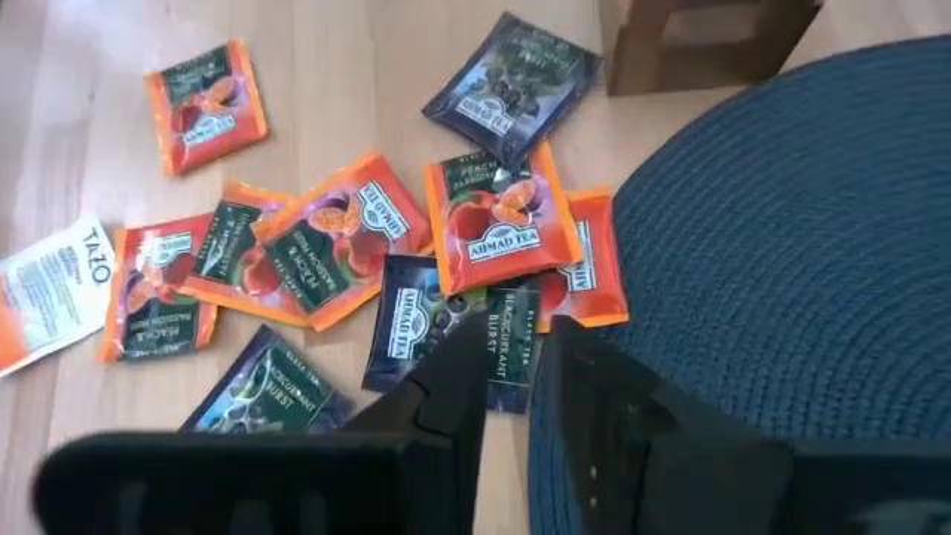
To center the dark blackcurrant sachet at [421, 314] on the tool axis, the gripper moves 34 millimeters to the left and 43 millimeters down.
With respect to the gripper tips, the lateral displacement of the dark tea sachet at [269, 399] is 104 millimeters to the left.
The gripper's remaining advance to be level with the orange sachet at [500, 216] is 124 millimeters.
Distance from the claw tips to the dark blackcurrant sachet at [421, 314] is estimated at 117 millimeters.
